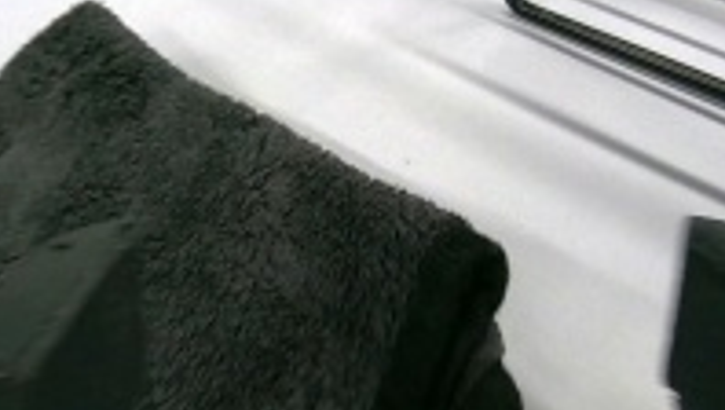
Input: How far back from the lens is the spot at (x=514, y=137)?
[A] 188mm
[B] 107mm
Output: [A] 188mm
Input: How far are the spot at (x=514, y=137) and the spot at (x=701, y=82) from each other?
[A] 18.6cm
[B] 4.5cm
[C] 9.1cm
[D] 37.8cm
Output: [B] 4.5cm
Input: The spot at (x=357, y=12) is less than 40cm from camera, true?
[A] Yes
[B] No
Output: [A] Yes
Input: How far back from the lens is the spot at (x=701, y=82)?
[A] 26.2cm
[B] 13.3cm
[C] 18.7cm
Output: [C] 18.7cm
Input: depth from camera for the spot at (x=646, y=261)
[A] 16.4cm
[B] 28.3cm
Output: [A] 16.4cm
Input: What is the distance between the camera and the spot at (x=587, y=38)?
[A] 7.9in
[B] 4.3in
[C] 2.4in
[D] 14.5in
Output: [A] 7.9in
